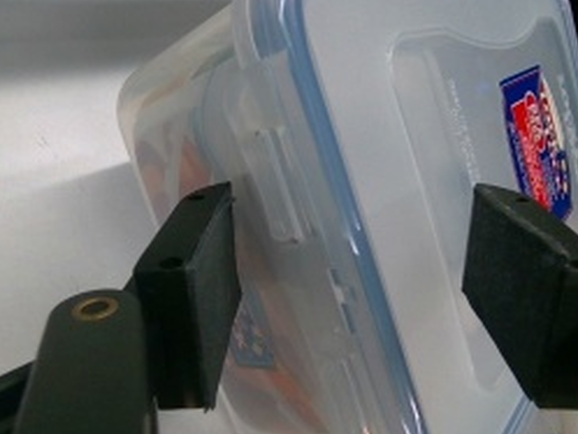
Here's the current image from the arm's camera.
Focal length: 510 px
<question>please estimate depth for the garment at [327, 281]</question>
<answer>I don't see any garment in this image.</answer>
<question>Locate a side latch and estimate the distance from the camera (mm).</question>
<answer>[263, 156], 99mm</answer>
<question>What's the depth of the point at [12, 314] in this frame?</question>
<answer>approx. 126mm</answer>
